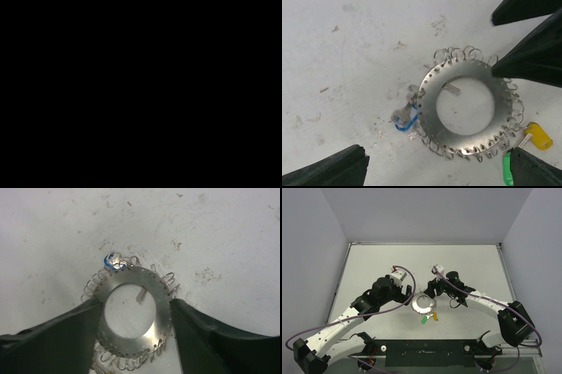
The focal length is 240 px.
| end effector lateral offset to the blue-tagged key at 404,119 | Left 5.4 centimetres. |
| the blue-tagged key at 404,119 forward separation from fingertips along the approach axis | 13.8 centimetres. |
